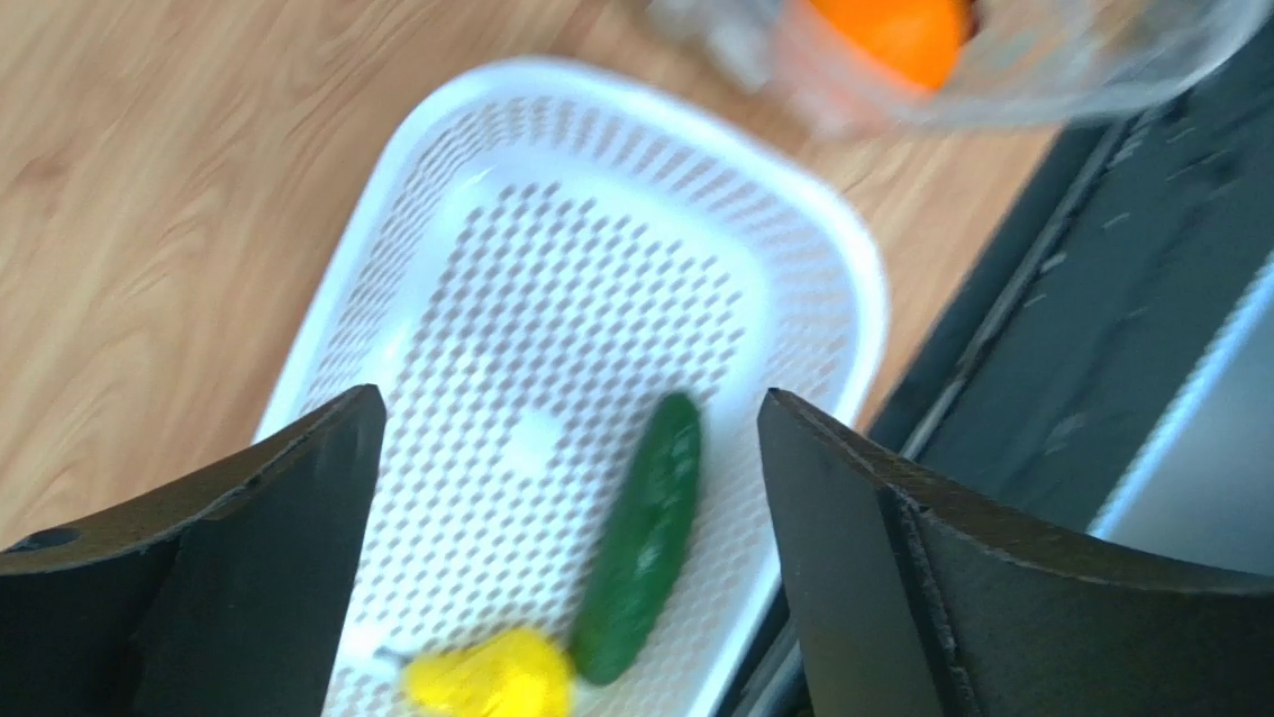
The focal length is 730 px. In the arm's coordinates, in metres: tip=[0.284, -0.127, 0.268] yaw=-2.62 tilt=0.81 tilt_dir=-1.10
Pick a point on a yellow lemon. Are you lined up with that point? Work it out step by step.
Yellow lemon: pixel (497, 674)
Where the gripper would land if lowered straight down: (553, 323)
Error right in the image ≈ -0.029 m
Error up in the image ≈ -0.177 m
Image right, in the arm's axes = (cos(yaw), sin(yaw)) = (cos(-2.62), sin(-2.62)) = (-0.867, -0.498)
Image up, in the arm's axes = (-sin(yaw), cos(yaw)) = (0.498, -0.867)
Move = error right · image right + error up · image up = -0.029 · (-0.867, -0.498) + (-0.177) · (0.498, -0.867) = (-0.063, 0.168) m
Target = tip + move = (0.284, -0.127) + (-0.063, 0.168) = (0.221, 0.041) m
Length of the move = √((-0.063)² + 0.168²) = 0.179 m
Lined up (within 0.02 m)? 0.179 ≥ 0.02, so no
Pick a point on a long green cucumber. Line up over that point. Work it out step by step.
Long green cucumber: pixel (640, 539)
Where the gripper would land if lowered straight down: (553, 323)
Error right in the image ≈ 0.045 m
Error up in the image ≈ -0.110 m
Image right, in the arm's axes = (cos(yaw), sin(yaw)) = (cos(-2.62), sin(-2.62)) = (-0.867, -0.498)
Image up, in the arm's axes = (-sin(yaw), cos(yaw)) = (0.498, -0.867)
Move = error right · image right + error up · image up = 0.045 · (-0.867, -0.498) + (-0.110) · (0.498, -0.867) = (-0.094, 0.073) m
Target = tip + move = (0.284, -0.127) + (-0.094, 0.073) = (0.190, -0.054) m
Length of the move = √((-0.094)² + 0.073²) = 0.119 m
Lined up to begin with (within 0.02 m)? 0.119 ≥ 0.02, so no
